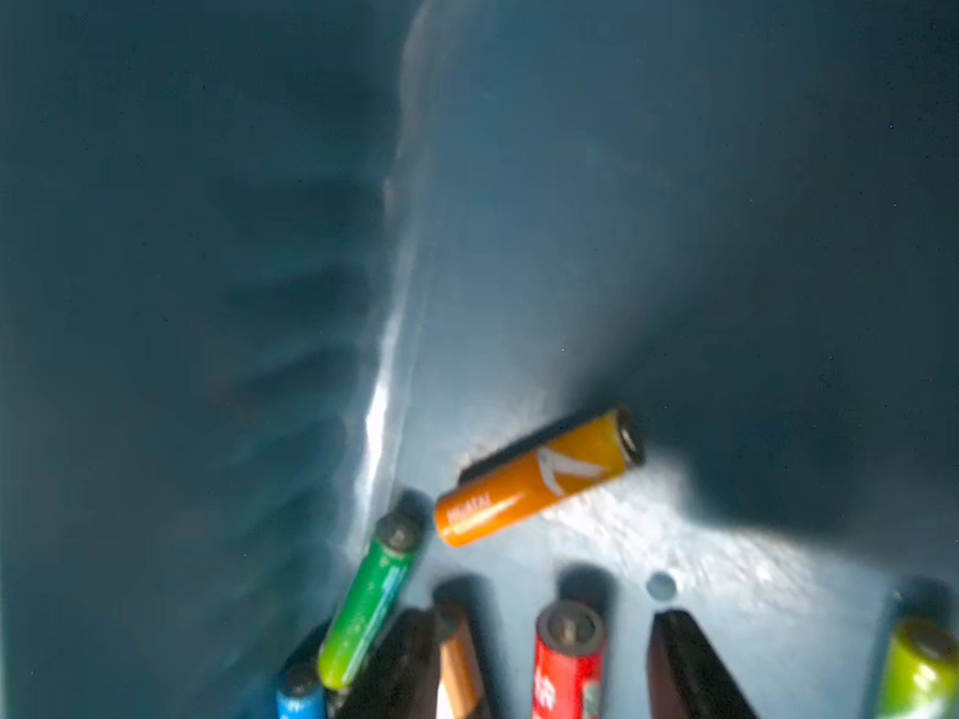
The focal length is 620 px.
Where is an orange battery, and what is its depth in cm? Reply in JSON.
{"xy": [591, 451], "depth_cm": 10.7}
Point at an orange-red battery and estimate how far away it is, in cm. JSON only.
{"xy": [572, 634], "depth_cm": 11.9}
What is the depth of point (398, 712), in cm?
7.7
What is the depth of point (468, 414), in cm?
12.2
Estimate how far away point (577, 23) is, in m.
0.099
